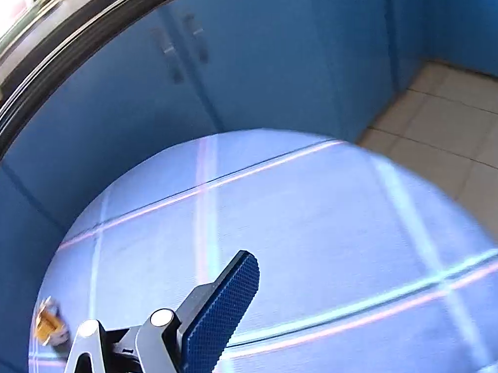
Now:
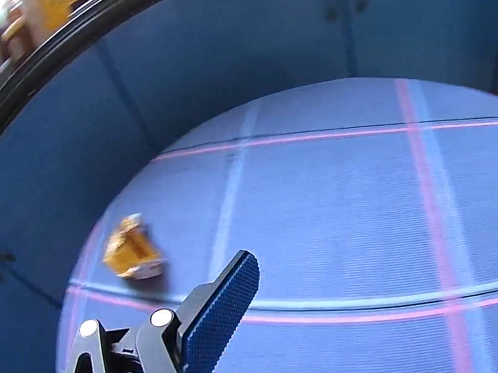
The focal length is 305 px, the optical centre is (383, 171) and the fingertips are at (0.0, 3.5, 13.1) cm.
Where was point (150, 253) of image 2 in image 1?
[58, 325]
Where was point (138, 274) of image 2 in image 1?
[52, 342]
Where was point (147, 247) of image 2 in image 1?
[56, 322]
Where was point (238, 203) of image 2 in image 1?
[98, 281]
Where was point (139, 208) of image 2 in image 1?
[53, 291]
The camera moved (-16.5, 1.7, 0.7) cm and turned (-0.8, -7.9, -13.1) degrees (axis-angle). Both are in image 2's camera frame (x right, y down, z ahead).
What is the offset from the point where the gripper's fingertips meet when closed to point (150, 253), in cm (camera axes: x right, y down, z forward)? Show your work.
Match in image 1: (58, 325)
Lens distortion: too large to triangulate
Depth ≈ 18.2 cm
Right of the camera ≈ -18.3 cm
Down from the camera ≈ 6.4 cm
Offset = (right, down, depth) - fingertips = (-18.3, 6.4, 18.2) - (0.0, 3.5, 13.1) = (-18.3, 2.9, 5.1) cm
If I closed now, would that point be between the fingertips? no
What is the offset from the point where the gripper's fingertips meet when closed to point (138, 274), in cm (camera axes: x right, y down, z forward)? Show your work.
Match in image 1: (52, 342)
Lens distortion: too large to triangulate
Depth ≈ 16.4 cm
Right of the camera ≈ -18.4 cm
Down from the camera ≈ 7.7 cm
Offset = (right, down, depth) - fingertips = (-18.4, 7.7, 16.4) - (0.0, 3.5, 13.1) = (-18.4, 4.2, 3.3) cm
If I closed now, would that point be between the fingertips? no
